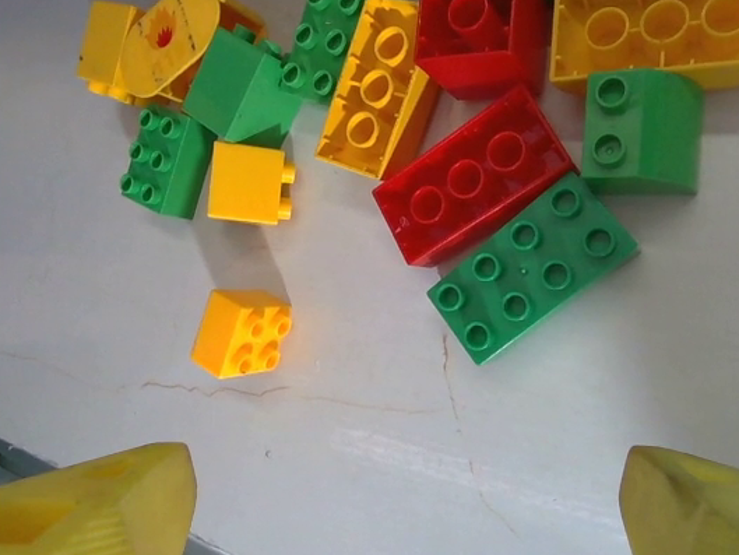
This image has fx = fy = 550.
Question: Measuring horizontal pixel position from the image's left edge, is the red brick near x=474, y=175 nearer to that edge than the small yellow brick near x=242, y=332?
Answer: no

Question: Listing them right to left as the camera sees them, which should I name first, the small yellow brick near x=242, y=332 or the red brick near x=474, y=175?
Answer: the red brick

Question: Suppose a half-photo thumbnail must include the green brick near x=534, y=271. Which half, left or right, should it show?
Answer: right

